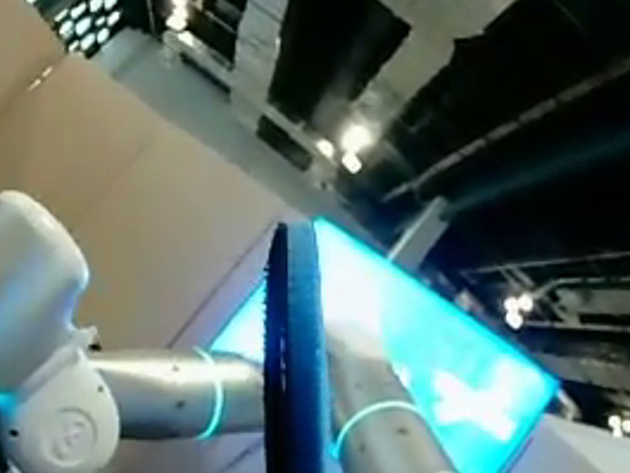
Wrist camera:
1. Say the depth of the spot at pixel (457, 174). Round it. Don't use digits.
six hundred seventy-five centimetres
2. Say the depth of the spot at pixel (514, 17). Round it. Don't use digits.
four hundred thirty-three centimetres
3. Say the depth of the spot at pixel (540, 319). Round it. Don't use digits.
seven hundred sixty-seven centimetres
